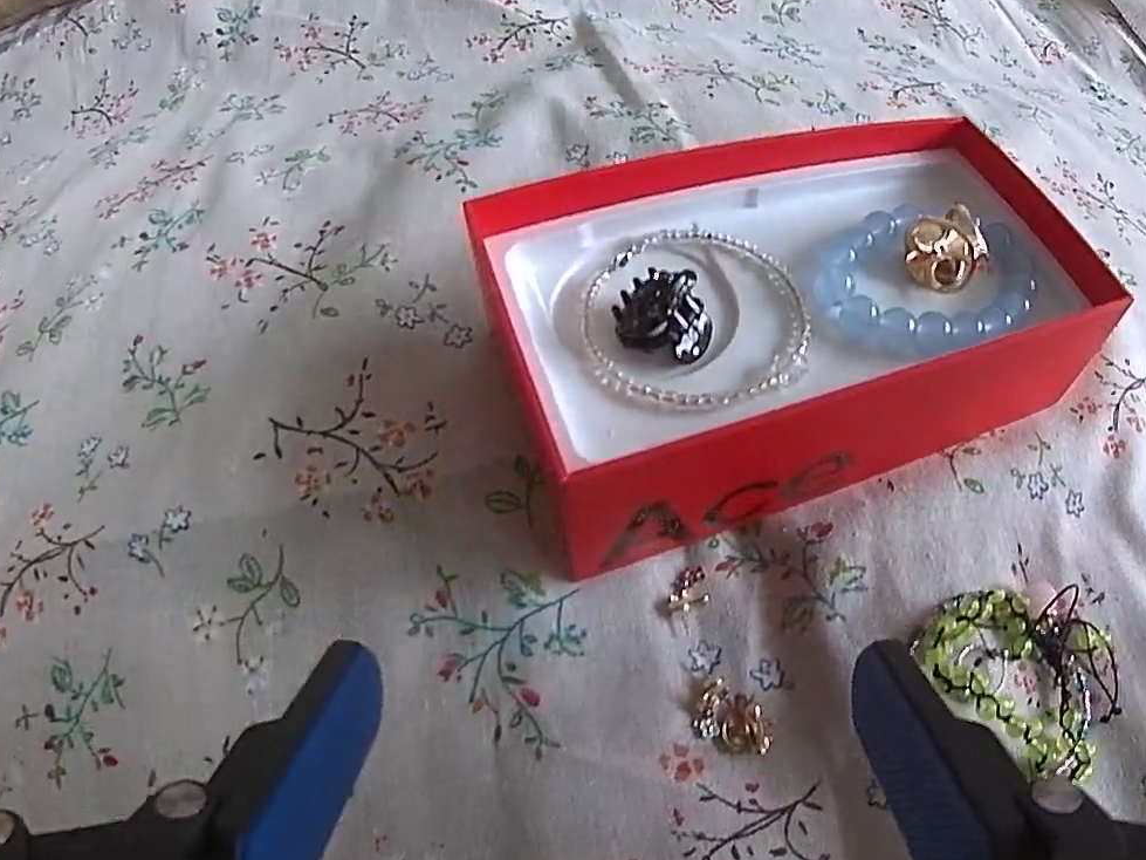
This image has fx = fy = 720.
Calculate the distance from the black hair clip at x=658, y=316 to the red box at x=678, y=491.
Approximately 4.7 cm.
How much jaw opening does the black hair clip require?
Approximately 2.6 cm.
What distance separates the black hair clip from the camera?
Approximately 18.1 cm.
what depth is the red box at
Approximately 16.3 cm.
